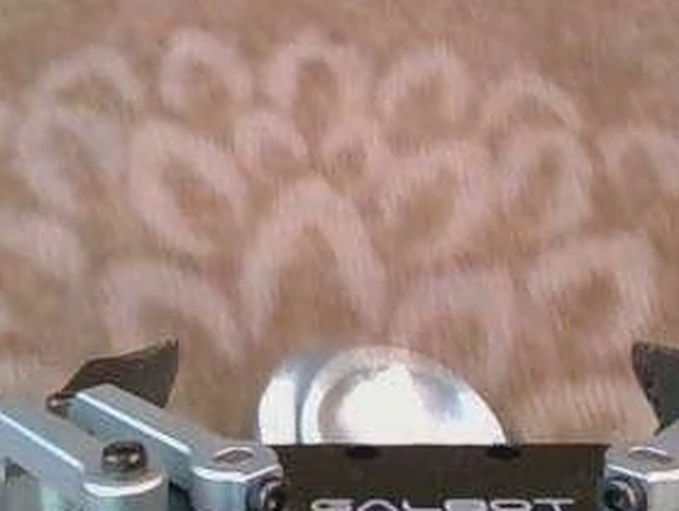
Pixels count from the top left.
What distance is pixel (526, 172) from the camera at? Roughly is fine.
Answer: 33cm.
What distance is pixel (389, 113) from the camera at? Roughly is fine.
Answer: 35cm.
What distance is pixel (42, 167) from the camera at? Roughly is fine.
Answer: 31cm.
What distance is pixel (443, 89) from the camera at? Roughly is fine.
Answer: 36cm.
